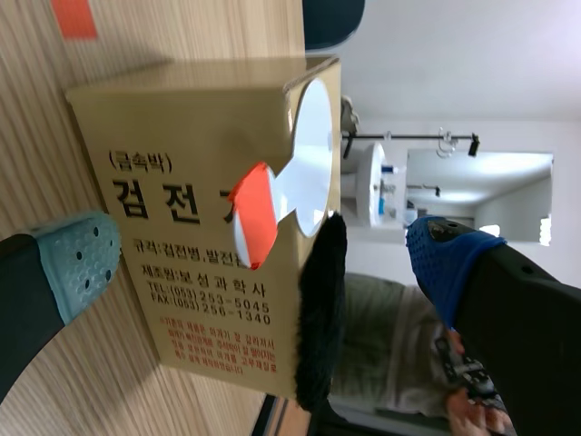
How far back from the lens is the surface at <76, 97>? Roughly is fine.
6 in

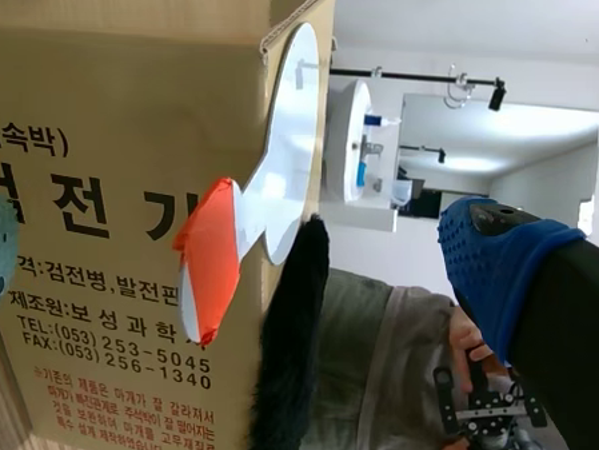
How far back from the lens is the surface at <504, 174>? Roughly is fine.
100 in

